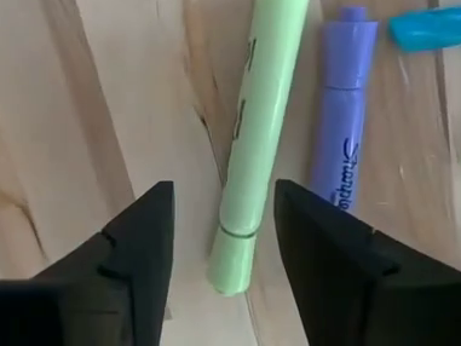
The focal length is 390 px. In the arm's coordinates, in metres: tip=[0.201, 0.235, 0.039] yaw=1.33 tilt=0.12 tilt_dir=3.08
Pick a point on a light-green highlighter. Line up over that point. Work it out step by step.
Light-green highlighter: at (254, 134)
Spot straight below the gripper: (218, 145)
Error right in the image ≈ 0.013 m
Error up in the image ≈ 0.007 m
Image right, in the arm's axes = (cos(yaw), sin(yaw)) = (cos(1.33), sin(1.33)) = (0.238, 0.971)
Image up, in the arm's axes = (-sin(yaw), cos(yaw)) = (-0.971, 0.238)
Move = error right × image right + error up × image up = 0.013 × (0.238, 0.971) + 0.007 × (-0.971, 0.238) = (-0.004, 0.014) m
Target = tip + move = (0.201, 0.235) + (-0.004, 0.014) = (0.197, 0.249) m
Distance to move = √((-0.004)² + 0.014²) = 0.015 m
Lined up to begin with (within 0.02 m)? 0.015 < 0.02, so yes
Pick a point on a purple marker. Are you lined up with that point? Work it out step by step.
Purple marker: at (340, 109)
Spot straight below the gripper: (218, 145)
Error right in the image ≈ 0.043 m
Error up in the image ≈ 0.017 m
Image right, in the arm's axes = (cos(yaw), sin(yaw)) = (cos(1.33), sin(1.33)) = (0.238, 0.971)
Image up, in the arm's axes = (-sin(yaw), cos(yaw)) = (-0.971, 0.238)
Move = error right × image right + error up × image up = 0.043 × (0.238, 0.971) + 0.017 × (-0.971, 0.238) = (-0.006, 0.046) m
Target = tip + move = (0.201, 0.235) + (-0.006, 0.046) = (0.195, 0.281) m
Distance to move = √((-0.006)² + 0.046²) = 0.046 m
Lined up (within 0.02 m)? 0.046 ≥ 0.02, so no
